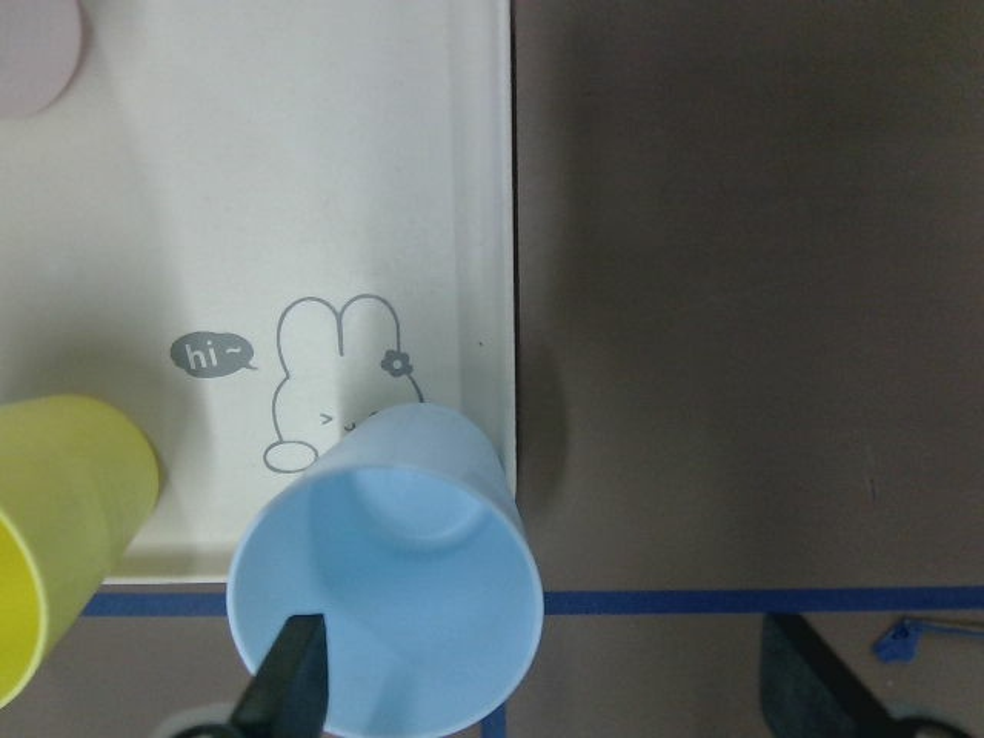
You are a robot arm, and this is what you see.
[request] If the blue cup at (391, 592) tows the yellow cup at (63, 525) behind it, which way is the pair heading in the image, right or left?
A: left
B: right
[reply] B
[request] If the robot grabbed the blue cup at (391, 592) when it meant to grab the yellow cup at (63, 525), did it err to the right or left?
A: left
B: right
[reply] B
